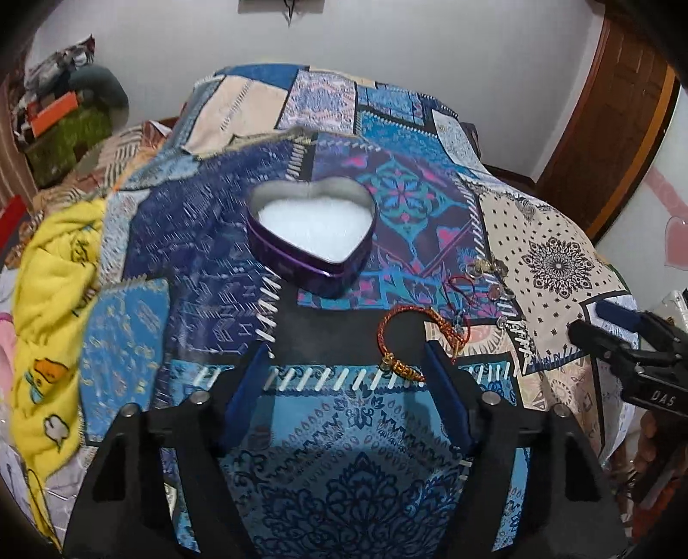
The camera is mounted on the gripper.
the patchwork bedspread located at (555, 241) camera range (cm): 27
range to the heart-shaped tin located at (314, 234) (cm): 18
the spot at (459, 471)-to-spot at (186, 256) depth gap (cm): 9
